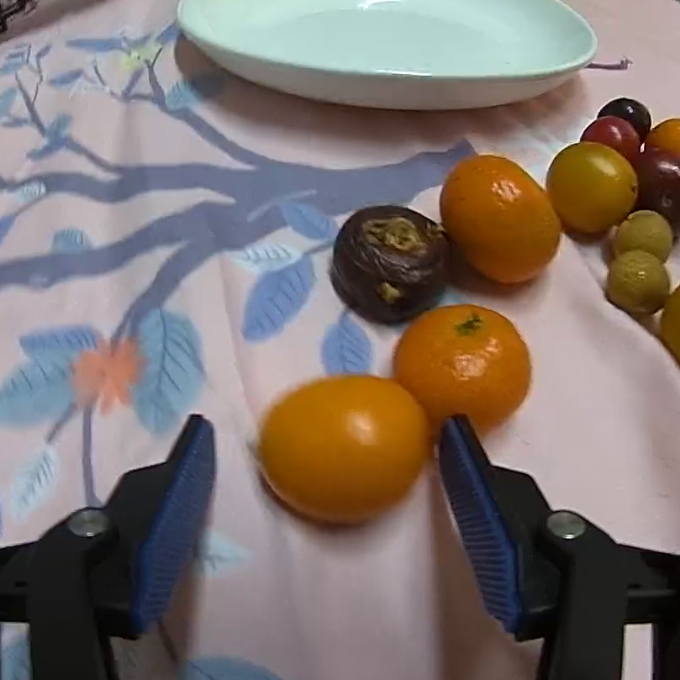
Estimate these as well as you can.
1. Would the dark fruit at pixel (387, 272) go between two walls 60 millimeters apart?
Yes
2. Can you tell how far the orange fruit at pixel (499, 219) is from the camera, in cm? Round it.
Its depth is about 15 centimeters.
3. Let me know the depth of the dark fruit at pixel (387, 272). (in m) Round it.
Estimated at 0.16 meters.
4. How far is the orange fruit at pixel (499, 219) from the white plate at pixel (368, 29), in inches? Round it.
~9 inches
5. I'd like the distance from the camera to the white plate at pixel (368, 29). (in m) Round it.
About 0.31 meters from the camera.
